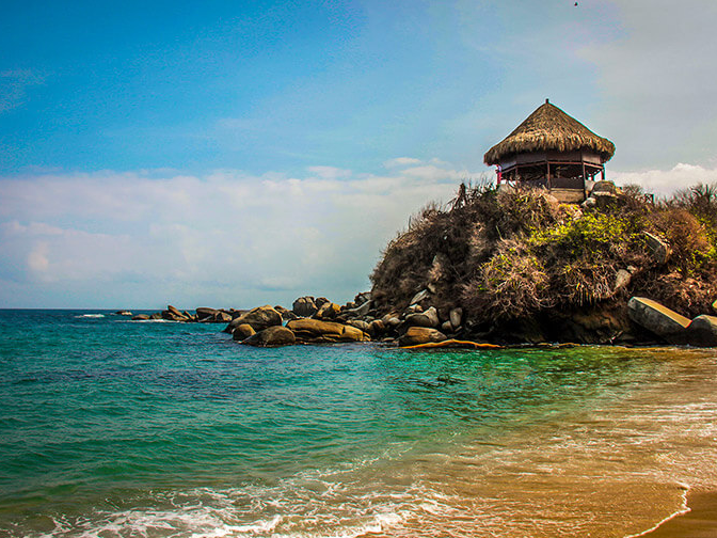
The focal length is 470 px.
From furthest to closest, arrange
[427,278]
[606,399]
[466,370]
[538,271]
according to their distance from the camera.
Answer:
[427,278]
[538,271]
[466,370]
[606,399]

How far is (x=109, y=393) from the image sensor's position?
37.3 feet

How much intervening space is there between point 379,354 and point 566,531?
13.6m

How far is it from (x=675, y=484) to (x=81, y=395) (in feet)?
38.2

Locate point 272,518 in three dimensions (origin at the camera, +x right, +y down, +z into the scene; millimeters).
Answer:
(-802, 2333, 4429)

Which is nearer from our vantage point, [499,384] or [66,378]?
[499,384]

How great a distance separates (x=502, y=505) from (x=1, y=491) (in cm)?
551

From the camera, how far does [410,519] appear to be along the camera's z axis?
4.25 metres

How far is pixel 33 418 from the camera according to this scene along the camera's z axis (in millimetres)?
8896

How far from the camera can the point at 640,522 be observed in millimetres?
3967

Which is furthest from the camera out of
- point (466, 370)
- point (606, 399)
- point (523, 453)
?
point (466, 370)

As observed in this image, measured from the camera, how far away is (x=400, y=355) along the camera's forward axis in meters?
16.9

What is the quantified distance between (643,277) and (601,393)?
1215 cm

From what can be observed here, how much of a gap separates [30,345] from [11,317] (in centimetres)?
6217

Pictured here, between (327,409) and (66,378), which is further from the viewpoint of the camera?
(66,378)

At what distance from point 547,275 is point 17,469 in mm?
17481

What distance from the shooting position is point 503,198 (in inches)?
882

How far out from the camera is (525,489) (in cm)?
478

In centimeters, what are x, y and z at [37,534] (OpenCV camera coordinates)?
(-291, 241, 434)

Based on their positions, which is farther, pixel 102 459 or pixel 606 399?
pixel 606 399

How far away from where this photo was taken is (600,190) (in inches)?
964

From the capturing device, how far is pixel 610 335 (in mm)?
18126

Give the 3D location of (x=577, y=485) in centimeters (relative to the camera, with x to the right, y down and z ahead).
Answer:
(226, 223, 482)
